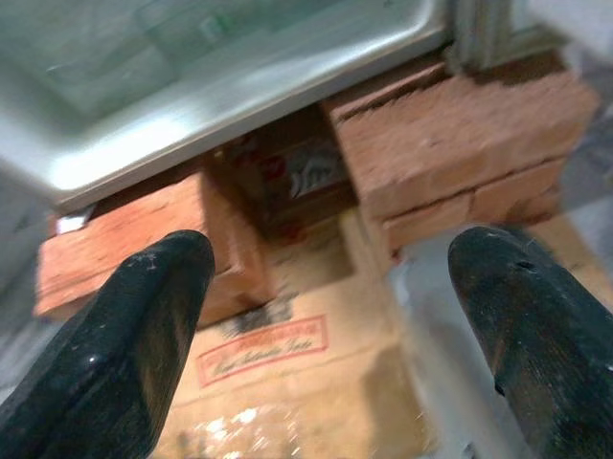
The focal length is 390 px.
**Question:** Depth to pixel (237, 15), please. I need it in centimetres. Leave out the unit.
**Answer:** 38.3

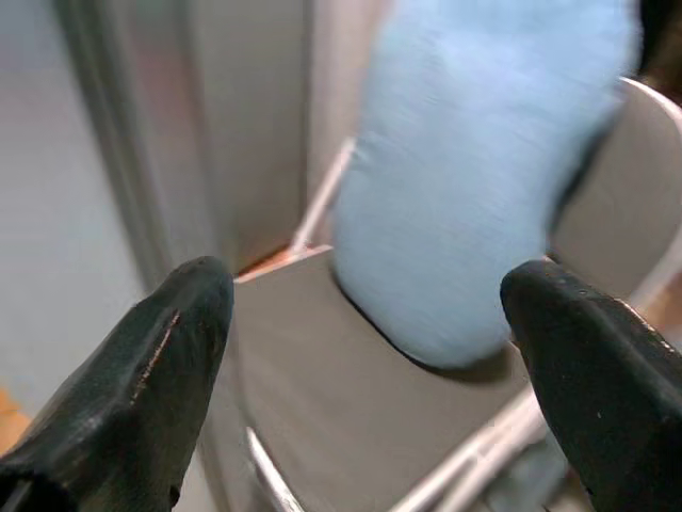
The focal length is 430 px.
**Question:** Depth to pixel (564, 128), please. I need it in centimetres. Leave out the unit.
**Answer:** 39.0

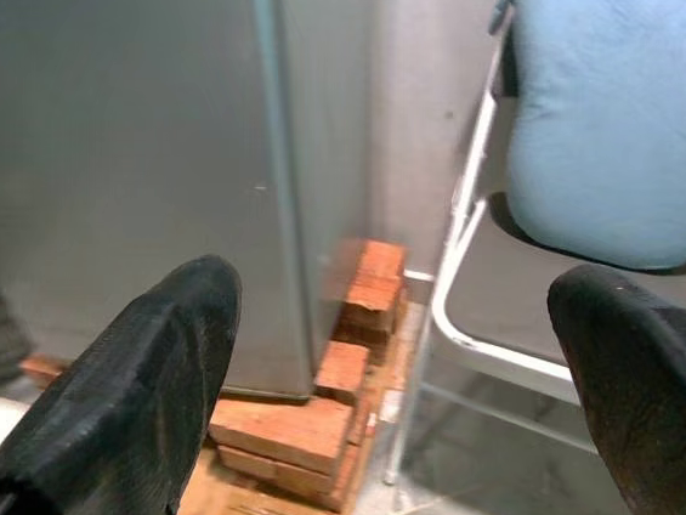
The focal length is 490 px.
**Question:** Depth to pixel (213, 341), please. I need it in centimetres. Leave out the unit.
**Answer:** 8.7

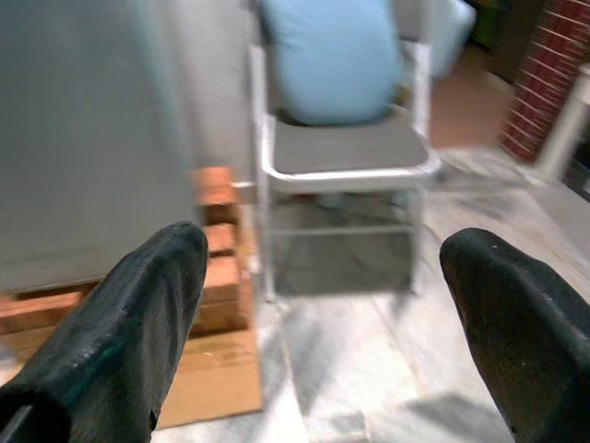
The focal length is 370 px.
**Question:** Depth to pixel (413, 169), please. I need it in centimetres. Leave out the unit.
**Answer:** 79.7

